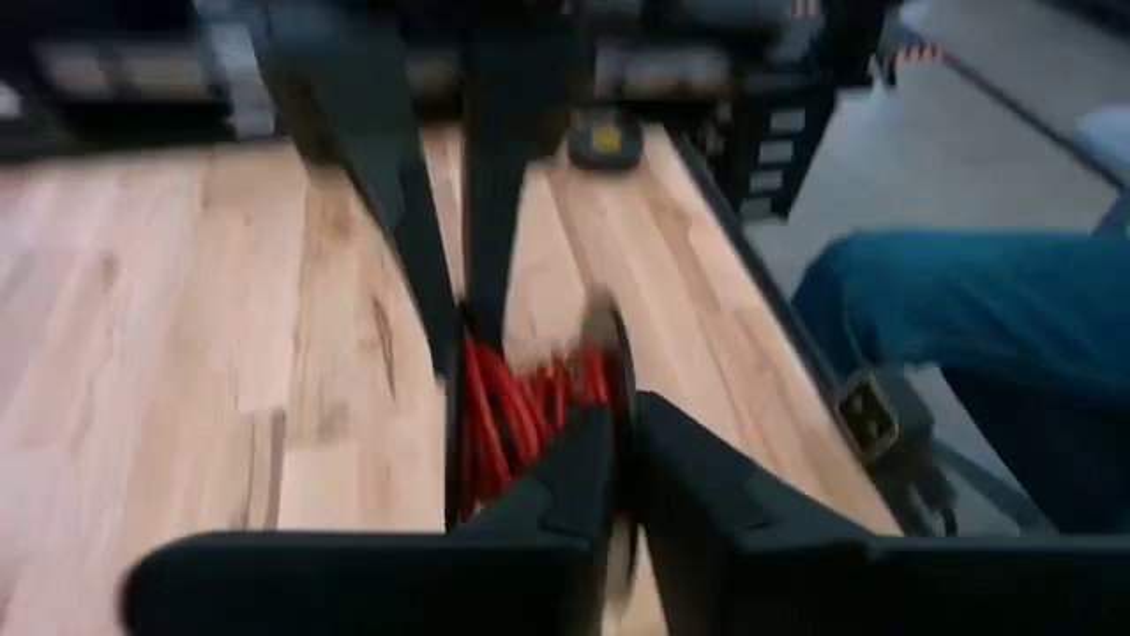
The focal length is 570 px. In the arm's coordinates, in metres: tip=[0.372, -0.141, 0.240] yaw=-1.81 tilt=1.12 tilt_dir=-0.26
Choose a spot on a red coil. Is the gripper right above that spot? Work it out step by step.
Red coil: pixel (521, 407)
Going straight down, the gripper lands: below the picture
Error right in the picture ≈ -0.020 m
Error up in the picture ≈ 0.009 m
Picture right, in the arm's axes = (cos(yaw), sin(yaw)) = (cos(-1.81), sin(-1.81)) = (-0.237, -0.972)
Picture up, in the arm's axes = (-sin(yaw), cos(yaw)) = (0.972, -0.237)
Move = error right * picture right + error up * picture up = -0.020 * (-0.237, -0.972) + 0.009 * (0.972, -0.237) = (0.013, 0.017) m
Target = tip + move = (0.372, -0.141) + (0.013, 0.017) = (0.385, -0.124) m
Length of the move = sqrt(0.013^2 + 0.017^2) = 0.021 m
Lined up (within 0.02 m)? 0.021 >= 0.02, so no
